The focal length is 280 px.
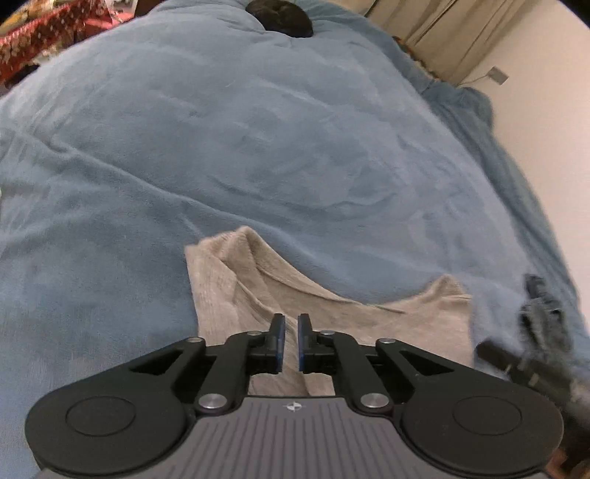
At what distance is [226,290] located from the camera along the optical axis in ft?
0.595

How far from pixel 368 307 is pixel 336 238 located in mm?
72

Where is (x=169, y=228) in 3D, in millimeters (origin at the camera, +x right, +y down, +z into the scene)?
(-94, -24, 194)

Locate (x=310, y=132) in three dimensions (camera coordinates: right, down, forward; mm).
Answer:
(21, -164, 329)

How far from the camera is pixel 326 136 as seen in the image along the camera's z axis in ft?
1.102

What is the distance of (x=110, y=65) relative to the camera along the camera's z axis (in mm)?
238

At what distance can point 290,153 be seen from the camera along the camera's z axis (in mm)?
293

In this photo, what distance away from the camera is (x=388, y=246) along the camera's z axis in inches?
10.93

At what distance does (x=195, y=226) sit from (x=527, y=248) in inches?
37.70

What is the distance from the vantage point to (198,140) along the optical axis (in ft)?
0.825

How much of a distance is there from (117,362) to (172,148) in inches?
7.66

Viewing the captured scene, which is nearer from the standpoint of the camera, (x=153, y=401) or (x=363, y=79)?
(x=153, y=401)

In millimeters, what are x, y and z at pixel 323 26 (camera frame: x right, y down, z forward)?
(125, -980, 851)

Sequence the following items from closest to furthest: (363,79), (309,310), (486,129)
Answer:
(309,310), (363,79), (486,129)

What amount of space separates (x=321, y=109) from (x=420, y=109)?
13.21 inches

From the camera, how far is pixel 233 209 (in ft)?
0.759

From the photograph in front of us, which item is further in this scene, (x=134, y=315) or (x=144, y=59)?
(x=144, y=59)

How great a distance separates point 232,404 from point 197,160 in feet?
0.762

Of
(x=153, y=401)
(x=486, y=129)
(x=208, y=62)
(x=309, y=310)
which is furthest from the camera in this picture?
(x=486, y=129)

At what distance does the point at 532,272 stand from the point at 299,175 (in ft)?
1.845

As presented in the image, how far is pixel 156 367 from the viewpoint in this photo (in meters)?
0.074

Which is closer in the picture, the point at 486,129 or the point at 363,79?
the point at 363,79

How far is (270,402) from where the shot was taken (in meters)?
0.062
